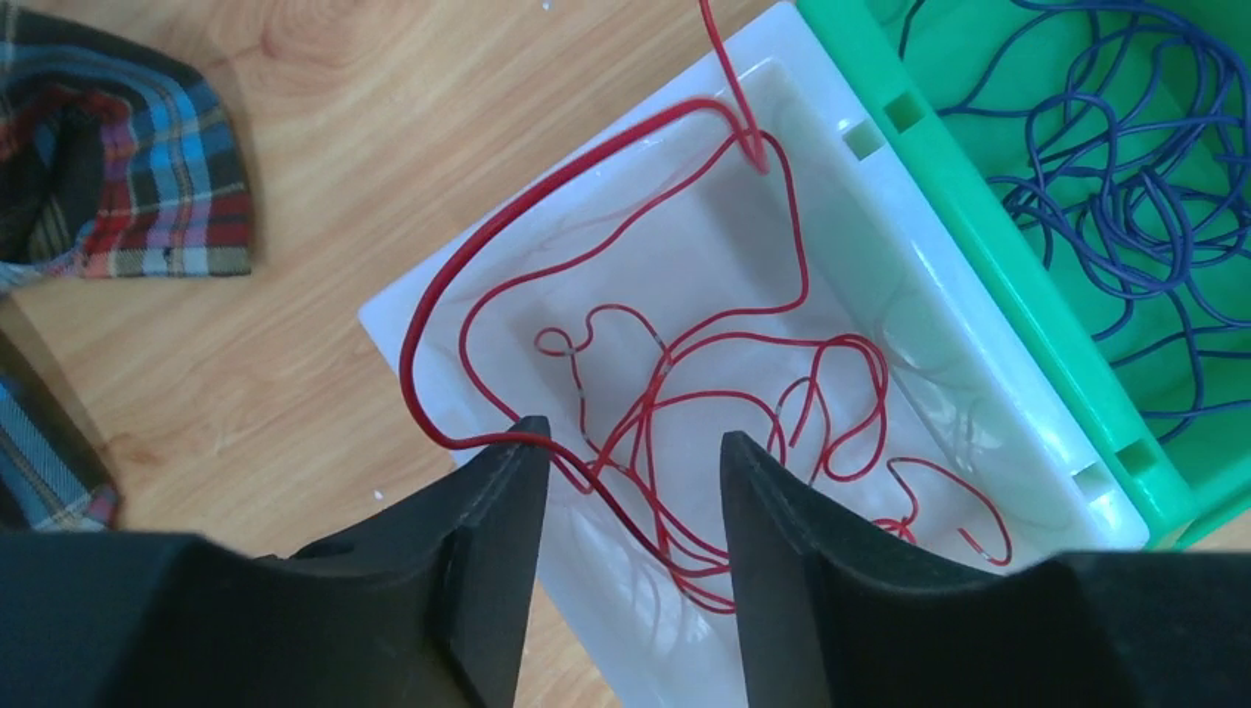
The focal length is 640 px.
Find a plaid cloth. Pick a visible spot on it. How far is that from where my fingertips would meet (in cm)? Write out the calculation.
Where the fingertips would meet: pixel (633, 440), depth: about 14.9 cm
Plaid cloth: pixel (123, 188), depth: about 22.1 cm
Forward = object depth - fingertip depth = 22.1 - 14.9 = 7.2 cm
Right of the fingertips: about -18.0 cm
Down from the fingertips: about -7.9 cm
Straight-line distance = sqrt(forward^2 + right^2 + down^2) = sqrt(7.2^2 + (-18.0)^2 + (-7.9)^2) = 20.9 cm
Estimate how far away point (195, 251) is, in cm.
21.3
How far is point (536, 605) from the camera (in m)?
0.228
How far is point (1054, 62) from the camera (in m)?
0.199
